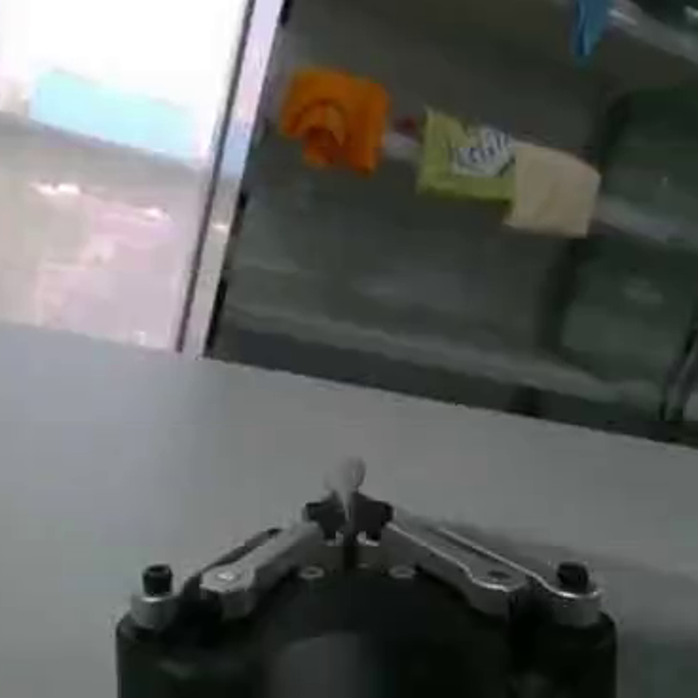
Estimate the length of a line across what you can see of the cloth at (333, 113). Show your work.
Physical span ≈ 15.3 cm
Opposite edges: (324, 165), (341, 74)
Span in pixels = √((341 - 324)² + (165 - 74)²) = 93 px
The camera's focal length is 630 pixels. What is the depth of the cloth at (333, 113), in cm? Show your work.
Depth = focal length × physical span / span in pixels = 630 × 15.3 / 93 = 103.6 cm
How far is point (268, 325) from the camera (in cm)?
113.3
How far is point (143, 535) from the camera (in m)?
0.30
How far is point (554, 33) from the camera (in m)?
1.49
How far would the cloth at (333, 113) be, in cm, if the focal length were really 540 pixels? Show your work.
Depth = focal length × physical span / span in pixels = 540 × 15.3 / 93 = 88.8 cm
